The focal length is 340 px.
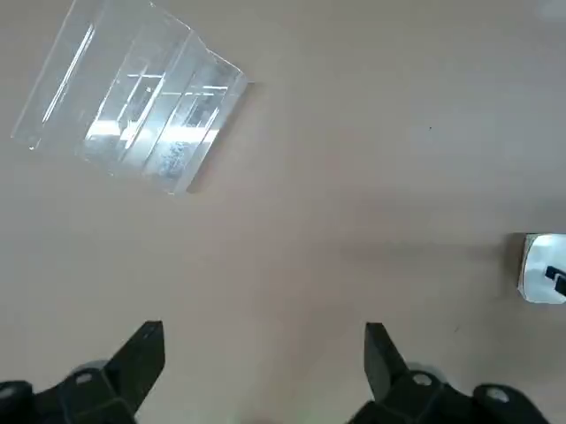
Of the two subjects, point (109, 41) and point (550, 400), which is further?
point (550, 400)

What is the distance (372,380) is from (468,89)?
629 mm

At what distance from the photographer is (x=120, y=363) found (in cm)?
11.1

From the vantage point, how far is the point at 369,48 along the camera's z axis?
59.4cm

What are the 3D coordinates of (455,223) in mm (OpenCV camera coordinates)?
(319, 12, 639)

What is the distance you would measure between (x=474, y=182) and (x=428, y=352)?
343 millimetres

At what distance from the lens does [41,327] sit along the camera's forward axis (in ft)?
2.26

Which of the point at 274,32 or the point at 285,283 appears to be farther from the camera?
the point at 285,283

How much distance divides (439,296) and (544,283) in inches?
6.91

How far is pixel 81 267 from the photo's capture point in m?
0.67

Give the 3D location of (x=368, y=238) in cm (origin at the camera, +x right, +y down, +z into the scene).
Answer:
(15.8, 4.2, 64.7)

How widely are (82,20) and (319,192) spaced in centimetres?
48.9

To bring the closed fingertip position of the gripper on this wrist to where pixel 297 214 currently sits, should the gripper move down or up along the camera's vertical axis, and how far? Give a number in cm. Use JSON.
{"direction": "up", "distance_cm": 5.6}

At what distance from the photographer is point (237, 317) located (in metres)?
0.68

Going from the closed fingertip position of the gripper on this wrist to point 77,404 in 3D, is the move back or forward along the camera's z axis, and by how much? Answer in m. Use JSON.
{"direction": "back", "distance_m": 0.070}

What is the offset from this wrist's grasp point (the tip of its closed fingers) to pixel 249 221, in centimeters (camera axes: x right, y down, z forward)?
(-5.7, -4.2, 49.2)

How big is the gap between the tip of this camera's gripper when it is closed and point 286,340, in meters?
0.56

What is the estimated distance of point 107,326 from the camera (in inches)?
27.05

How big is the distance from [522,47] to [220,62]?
20.56 inches

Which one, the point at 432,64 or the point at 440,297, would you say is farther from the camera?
the point at 440,297

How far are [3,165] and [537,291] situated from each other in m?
1.01

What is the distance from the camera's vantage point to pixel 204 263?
0.66 m

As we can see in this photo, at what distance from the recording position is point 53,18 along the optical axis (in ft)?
1.95

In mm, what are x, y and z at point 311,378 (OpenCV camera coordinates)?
(55, 329, 694)

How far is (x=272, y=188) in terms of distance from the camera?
2.090 ft
